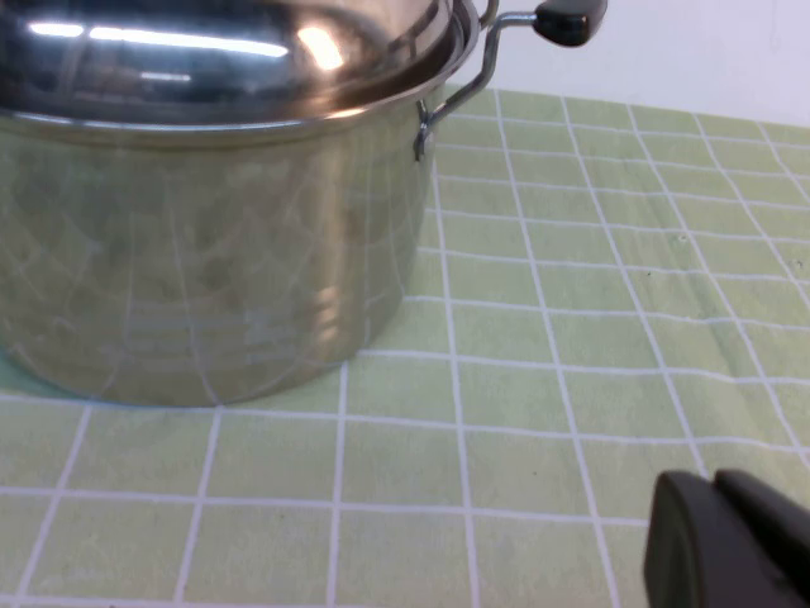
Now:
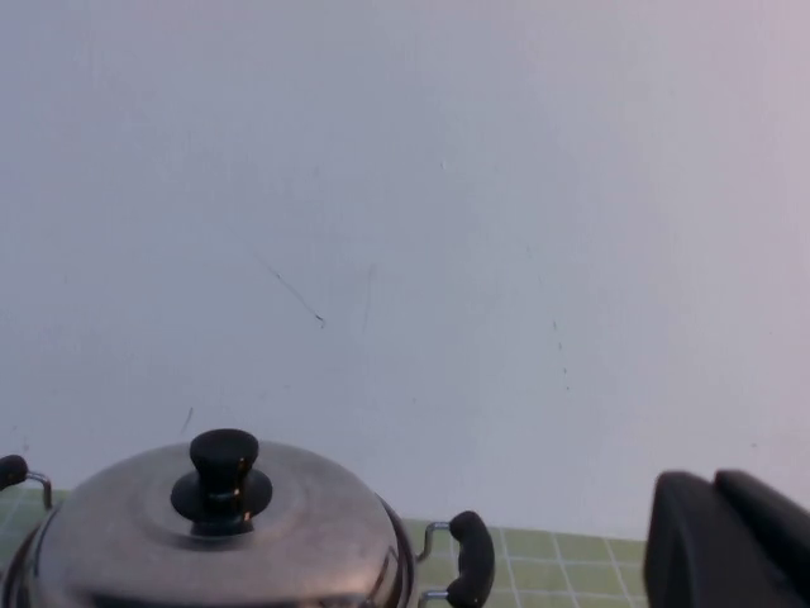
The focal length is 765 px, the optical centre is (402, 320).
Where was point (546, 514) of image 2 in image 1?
[620, 83]
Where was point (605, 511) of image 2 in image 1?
[699, 80]
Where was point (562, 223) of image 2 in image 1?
out of view
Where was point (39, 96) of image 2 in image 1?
out of view
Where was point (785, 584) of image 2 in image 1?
on the gripper
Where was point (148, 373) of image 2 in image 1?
out of view
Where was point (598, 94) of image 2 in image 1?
out of view
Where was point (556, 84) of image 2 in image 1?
out of view
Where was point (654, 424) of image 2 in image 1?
out of view
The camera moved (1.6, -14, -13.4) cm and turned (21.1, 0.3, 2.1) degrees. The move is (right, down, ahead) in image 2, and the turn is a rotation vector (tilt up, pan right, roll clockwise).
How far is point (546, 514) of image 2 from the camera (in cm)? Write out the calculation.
Match in image 1: (620, 83)
Lens distortion: small
Corrected for the turn = (620, 83) rotated by (-21.1, -0.3, -2.1) degrees = (603, 365)
Parallax in y = 365 - 514 = -149 px
Pixels from centre = 365 - 320 = 45 px
Depth = (focal length * move down - pixels from centre * move ahead) / parallax = (765 * (-14) - 45 * (-13.4)) / (-149) = (-10710 - (-603)) / (-149) = -10107 / (-149) = 67.8 cm
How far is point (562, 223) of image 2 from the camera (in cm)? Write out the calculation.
Match in image 1: out of view, so can't triangulate
Estimated depth ≈ 59.9 cm
